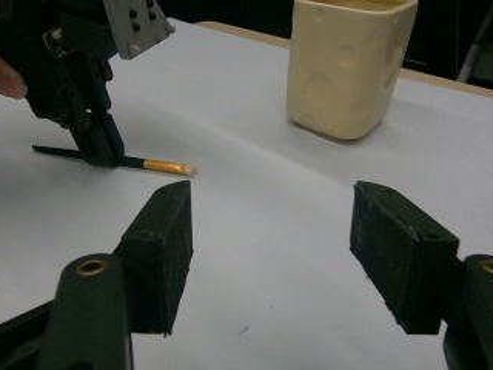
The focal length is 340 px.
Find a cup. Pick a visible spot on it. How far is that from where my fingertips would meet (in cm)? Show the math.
Where the fingertips would meet: pixel (270, 204), depth ≈ 11.2 cm
Cup: pixel (350, 37), depth ≈ 24.4 cm
Ahead = object depth − fingertip depth = 24.4 − 11.2 = 13.2 cm
Right of the fingertips ≈ 6.9 cm
Down from the fingertips ≈ -11.4 cm
Straight-line distance = √(ahead² + right² + down²) = √(13.2² + 6.9² + (-11.4)²) = 18.8 cm
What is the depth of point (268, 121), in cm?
33.4
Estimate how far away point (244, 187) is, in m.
0.255
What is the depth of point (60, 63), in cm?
20.5
